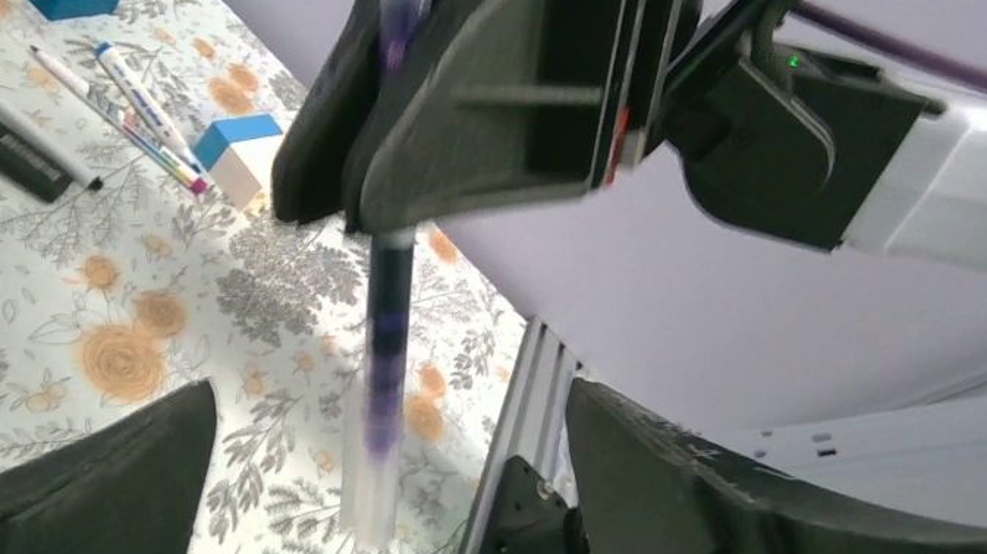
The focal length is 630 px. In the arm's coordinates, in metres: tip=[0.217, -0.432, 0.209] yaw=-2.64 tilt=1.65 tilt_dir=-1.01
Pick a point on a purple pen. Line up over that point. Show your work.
Purple pen: pixel (374, 443)
Spot straight below the gripper: (392, 396)
Offset right in the picture: about 0.004 m
Offset up in the picture: about -0.006 m
Picture right, in the arm's axes = (cos(yaw), sin(yaw)) = (cos(-2.64), sin(-2.64)) = (-0.877, -0.481)
Picture up, in the arm's axes = (-sin(yaw), cos(yaw)) = (0.481, -0.877)
Move = offset right * picture right + offset up * picture up = 0.004 * (-0.877, -0.481) + (-0.006) * (0.481, -0.877) = (-0.006, 0.003) m
Goal = tip + move = (0.217, -0.432) + (-0.006, 0.003) = (0.211, -0.429) m
Distance to move = sqrt((-0.006)^2 + 0.003^2) = 0.007 m
Lined up already (within 0.02 m)? 0.007 < 0.02, so yes
